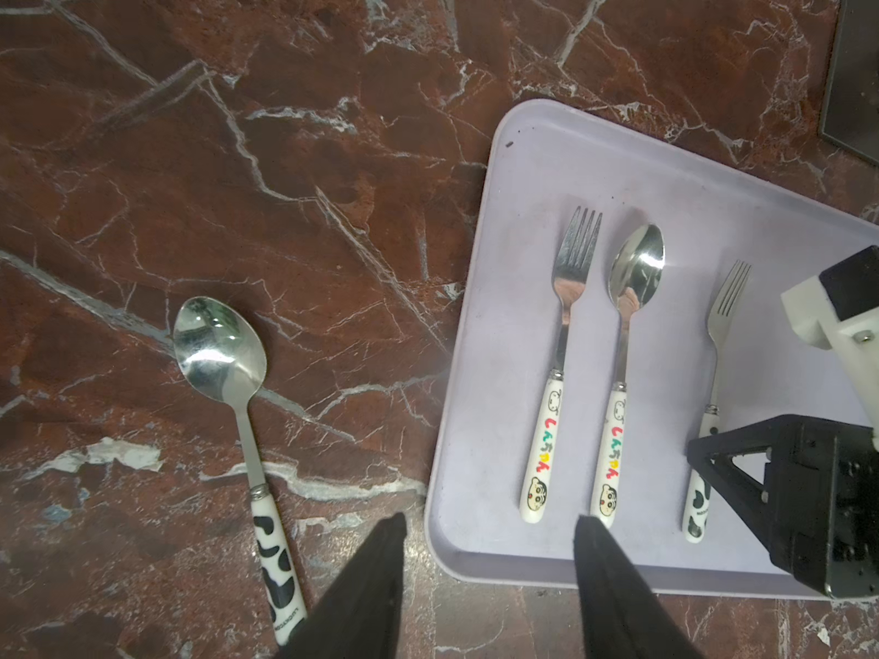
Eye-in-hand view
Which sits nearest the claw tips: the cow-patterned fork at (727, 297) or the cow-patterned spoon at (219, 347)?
cow-patterned spoon

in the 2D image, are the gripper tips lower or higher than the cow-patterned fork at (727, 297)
lower

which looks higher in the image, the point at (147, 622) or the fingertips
the fingertips

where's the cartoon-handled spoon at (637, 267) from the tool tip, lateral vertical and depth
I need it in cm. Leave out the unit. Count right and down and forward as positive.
(9.2, -1.6, 15.7)

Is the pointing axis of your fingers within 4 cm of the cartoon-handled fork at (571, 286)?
no

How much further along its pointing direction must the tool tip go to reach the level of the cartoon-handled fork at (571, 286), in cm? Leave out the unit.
15.7

